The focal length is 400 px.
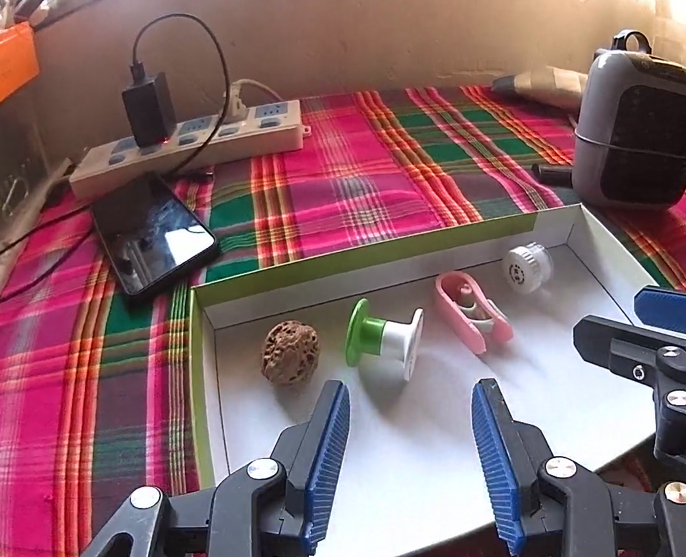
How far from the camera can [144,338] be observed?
22.4 centimetres

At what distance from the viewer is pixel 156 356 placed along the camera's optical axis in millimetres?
214

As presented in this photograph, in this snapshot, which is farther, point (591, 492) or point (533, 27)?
point (533, 27)

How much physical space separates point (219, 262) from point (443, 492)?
0.195 meters

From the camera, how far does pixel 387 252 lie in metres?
0.215

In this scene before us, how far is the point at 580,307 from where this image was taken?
20.9 cm

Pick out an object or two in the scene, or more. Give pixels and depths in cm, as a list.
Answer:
- small white jar (522, 260): 20.7 cm
- brown walnut (289, 352): 17.6 cm
- black phone (154, 243): 27.3 cm
- pink clip (470, 319): 19.8 cm
- green-and-white spool (383, 339): 17.9 cm
- grey fan heater (639, 131): 22.0 cm

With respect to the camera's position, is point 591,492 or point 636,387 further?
point 636,387

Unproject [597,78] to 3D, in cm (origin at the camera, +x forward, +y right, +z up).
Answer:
(21.7, 17.2, 14.5)

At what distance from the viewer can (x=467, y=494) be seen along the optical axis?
148 mm

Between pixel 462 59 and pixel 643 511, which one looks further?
pixel 462 59

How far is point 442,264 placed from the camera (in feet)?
0.758

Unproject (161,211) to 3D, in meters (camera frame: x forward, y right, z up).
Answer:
(0.299, -0.148, 0.053)

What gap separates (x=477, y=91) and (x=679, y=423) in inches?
19.78

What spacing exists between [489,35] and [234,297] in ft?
1.643

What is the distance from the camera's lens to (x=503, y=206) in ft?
0.940

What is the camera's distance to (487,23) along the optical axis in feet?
1.476

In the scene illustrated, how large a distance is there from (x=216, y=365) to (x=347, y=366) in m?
0.070
